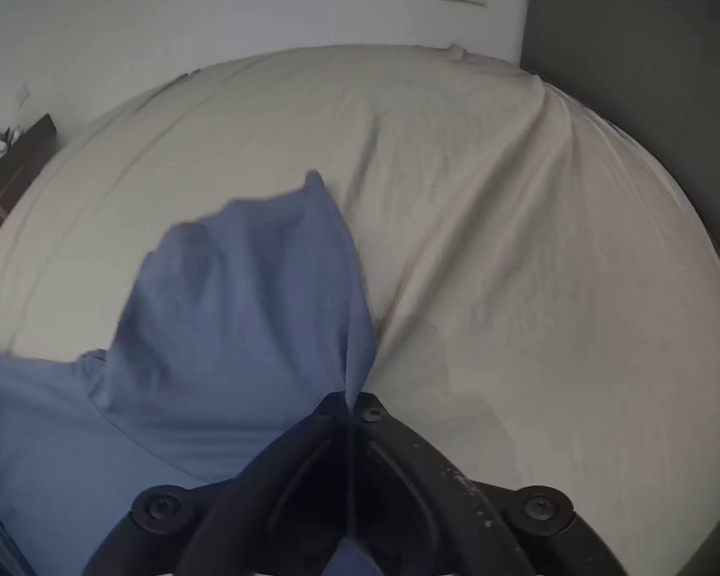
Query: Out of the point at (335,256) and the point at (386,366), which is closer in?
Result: The point at (386,366)
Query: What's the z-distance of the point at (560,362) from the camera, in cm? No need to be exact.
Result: 12 cm
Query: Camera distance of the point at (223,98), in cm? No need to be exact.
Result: 38 cm
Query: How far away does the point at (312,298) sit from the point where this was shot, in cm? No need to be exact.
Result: 14 cm
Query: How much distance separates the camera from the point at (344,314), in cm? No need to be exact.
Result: 14 cm
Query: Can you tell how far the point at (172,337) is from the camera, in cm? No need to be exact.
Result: 14 cm
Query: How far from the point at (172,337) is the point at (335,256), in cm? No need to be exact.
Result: 11 cm
